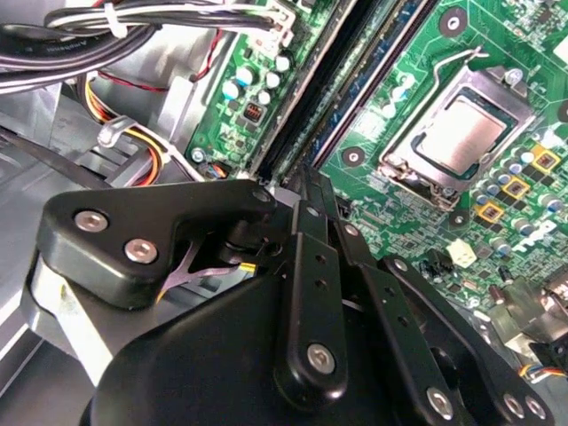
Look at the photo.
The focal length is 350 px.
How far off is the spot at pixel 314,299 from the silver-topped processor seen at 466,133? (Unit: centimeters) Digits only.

13.9

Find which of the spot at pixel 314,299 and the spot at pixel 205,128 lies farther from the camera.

spot at pixel 205,128

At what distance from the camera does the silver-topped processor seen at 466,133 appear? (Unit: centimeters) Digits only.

17.3

